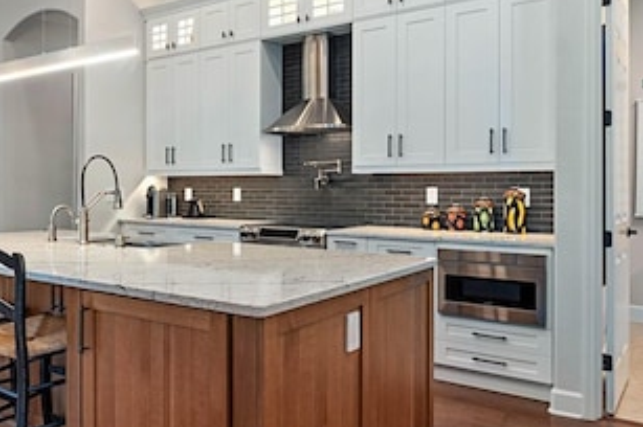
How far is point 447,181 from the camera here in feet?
15.5

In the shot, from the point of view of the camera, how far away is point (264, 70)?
17.0 feet

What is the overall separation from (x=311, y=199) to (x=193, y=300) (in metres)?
3.61

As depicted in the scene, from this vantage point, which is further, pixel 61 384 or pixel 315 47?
pixel 315 47

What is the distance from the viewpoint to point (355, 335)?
2139mm

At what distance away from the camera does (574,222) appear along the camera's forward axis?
354cm

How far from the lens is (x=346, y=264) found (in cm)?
250

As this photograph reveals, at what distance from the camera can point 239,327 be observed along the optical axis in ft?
5.53

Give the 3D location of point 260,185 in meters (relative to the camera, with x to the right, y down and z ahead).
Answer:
(-0.56, -0.25, 5.57)

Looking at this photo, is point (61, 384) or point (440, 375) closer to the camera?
point (61, 384)

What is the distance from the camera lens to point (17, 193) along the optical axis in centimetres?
595

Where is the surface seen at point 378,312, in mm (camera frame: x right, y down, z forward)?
(189, 355, 2315)

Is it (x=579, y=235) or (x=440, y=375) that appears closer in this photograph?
(x=579, y=235)

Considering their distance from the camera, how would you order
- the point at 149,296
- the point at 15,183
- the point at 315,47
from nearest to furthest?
1. the point at 149,296
2. the point at 315,47
3. the point at 15,183

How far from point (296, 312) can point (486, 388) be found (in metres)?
2.57

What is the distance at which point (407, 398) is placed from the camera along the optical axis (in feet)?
8.58

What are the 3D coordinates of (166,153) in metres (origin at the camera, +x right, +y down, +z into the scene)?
(-1.43, -0.55, 5.60)

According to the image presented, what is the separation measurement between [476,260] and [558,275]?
0.47m

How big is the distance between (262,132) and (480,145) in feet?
5.81

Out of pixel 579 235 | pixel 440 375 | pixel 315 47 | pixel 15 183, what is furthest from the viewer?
pixel 15 183

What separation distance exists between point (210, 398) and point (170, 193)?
14.5 feet

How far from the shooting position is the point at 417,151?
448cm

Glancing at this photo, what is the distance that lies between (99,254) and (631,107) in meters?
5.13
